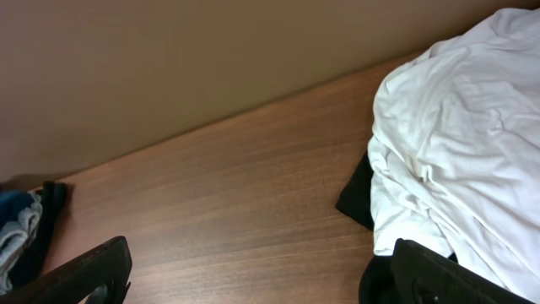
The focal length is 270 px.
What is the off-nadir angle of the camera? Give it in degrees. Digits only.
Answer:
36
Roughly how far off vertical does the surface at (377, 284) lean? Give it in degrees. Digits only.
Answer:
71
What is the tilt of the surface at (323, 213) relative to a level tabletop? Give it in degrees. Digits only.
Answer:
0
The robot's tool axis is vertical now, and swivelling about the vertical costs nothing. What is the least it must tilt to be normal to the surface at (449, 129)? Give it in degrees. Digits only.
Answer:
5
